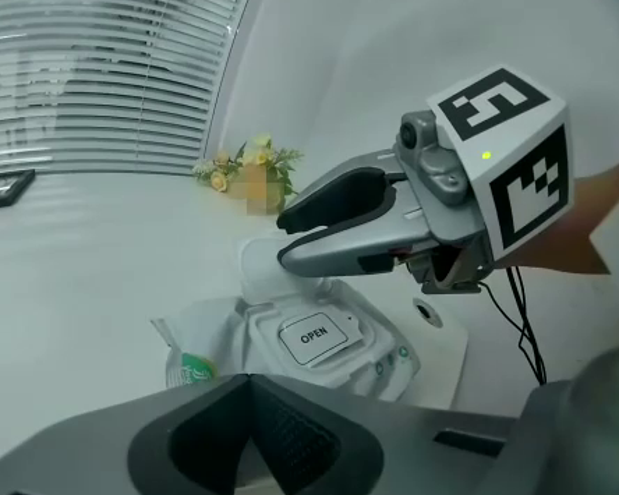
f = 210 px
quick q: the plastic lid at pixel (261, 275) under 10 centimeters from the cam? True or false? False.
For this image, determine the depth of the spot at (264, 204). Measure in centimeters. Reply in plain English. Relative to the camera, the spot at (264, 204) sits at a depth of 40.8 centimeters.
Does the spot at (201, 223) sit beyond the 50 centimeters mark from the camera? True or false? False.
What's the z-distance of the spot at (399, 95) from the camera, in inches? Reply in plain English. The z-distance from the camera to the spot at (399, 95) is 18.8 inches.
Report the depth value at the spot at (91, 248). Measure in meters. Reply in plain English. From where the picture was taken, the spot at (91, 248) is about 0.151 meters away.
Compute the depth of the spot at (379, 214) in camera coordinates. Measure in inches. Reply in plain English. In this image, the depth of the spot at (379, 214) is roughly 5.3 inches.
